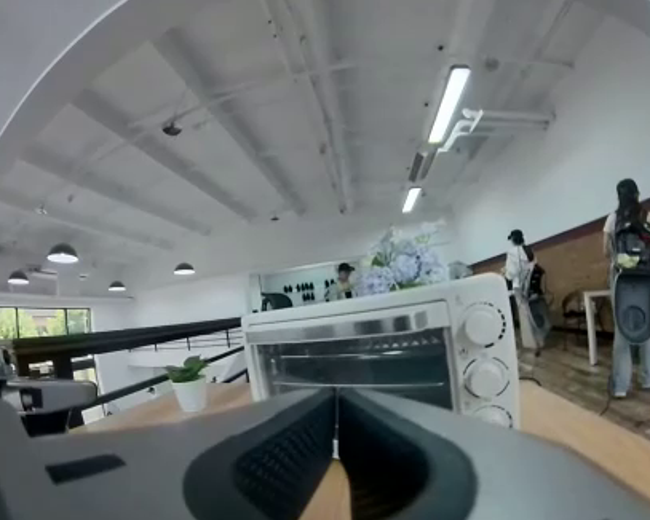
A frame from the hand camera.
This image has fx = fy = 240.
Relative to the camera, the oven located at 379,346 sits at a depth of 1.0 feet.
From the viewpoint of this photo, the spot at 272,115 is 10.1 feet away.
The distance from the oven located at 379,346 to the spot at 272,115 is 11.8 feet.
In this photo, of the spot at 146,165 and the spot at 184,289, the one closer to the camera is the spot at 146,165.
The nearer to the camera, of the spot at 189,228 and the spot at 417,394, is the spot at 417,394.
